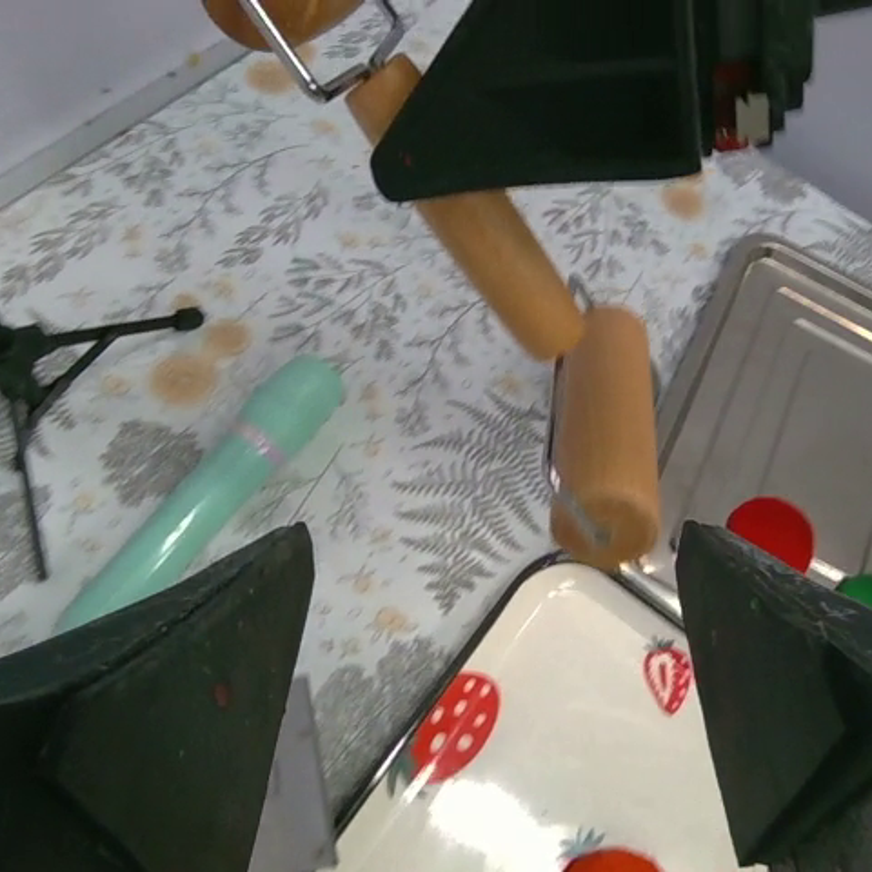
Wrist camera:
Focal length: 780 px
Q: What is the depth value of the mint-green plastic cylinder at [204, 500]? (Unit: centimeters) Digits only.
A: 43.2
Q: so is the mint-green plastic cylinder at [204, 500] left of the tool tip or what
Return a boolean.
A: true
